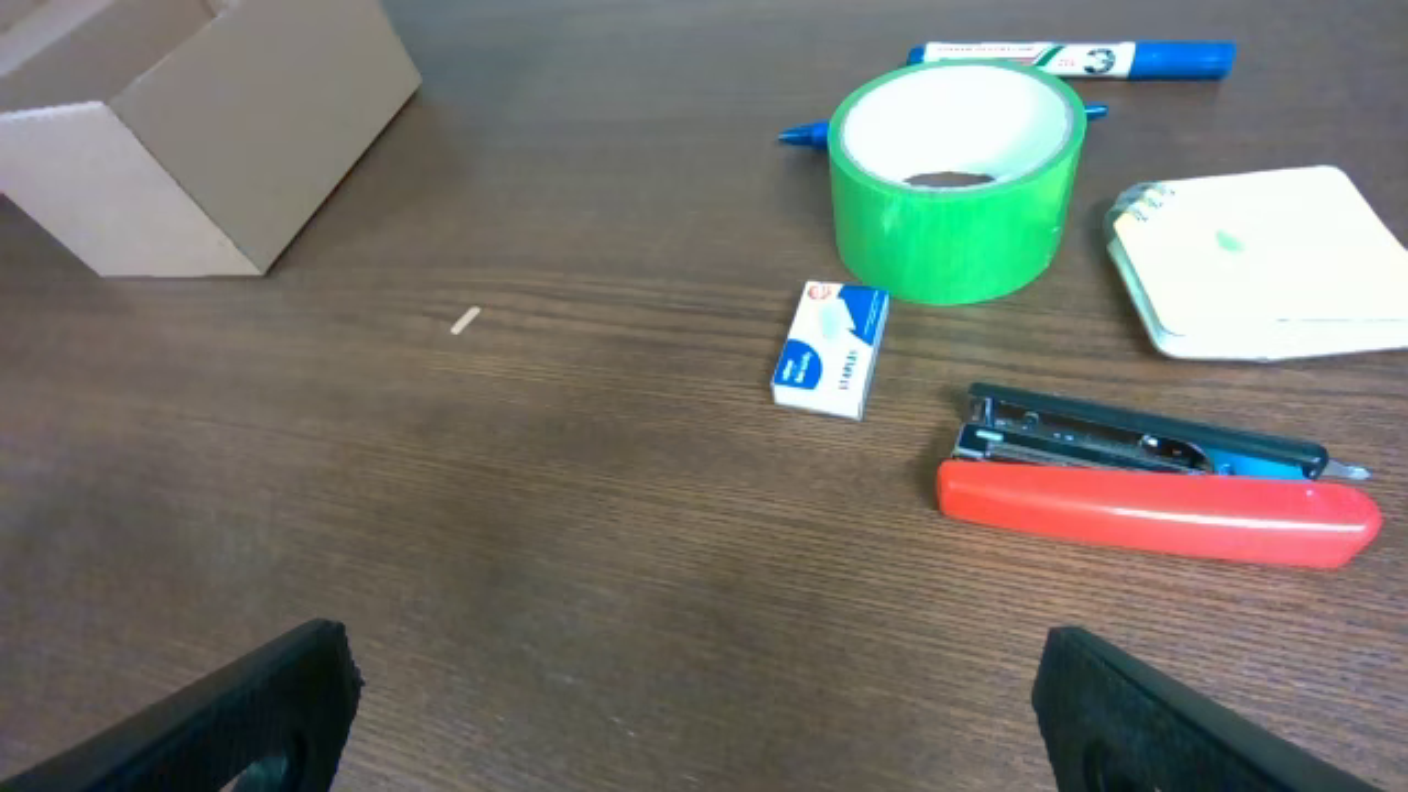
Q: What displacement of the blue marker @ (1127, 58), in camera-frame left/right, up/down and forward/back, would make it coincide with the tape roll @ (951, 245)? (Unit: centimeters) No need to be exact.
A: left by 11, then down by 10, then back by 7
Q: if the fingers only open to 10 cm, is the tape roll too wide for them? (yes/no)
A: No.
